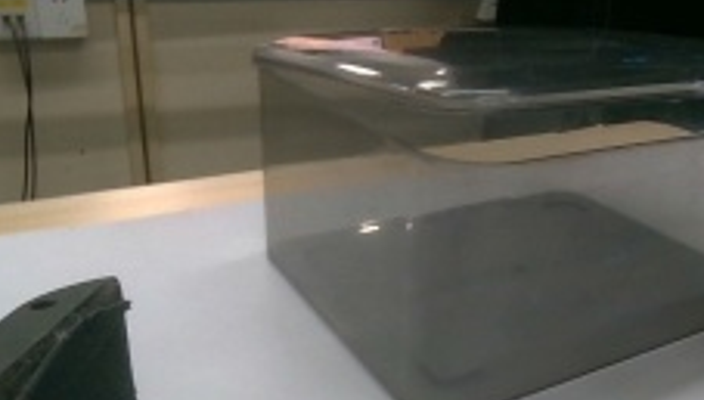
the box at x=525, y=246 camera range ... 8.6 in
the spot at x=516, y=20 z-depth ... 56.0 in
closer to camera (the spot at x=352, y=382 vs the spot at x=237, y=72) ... The spot at x=352, y=382
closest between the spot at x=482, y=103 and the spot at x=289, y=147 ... The spot at x=482, y=103
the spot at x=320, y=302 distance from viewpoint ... 11.6 in
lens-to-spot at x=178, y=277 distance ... 12.9 in
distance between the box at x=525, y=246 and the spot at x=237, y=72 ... 55.6 in
